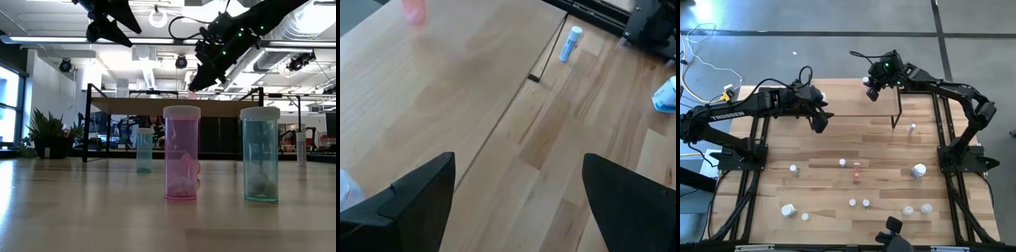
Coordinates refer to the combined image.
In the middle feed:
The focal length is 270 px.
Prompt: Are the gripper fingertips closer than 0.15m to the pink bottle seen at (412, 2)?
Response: Nope.

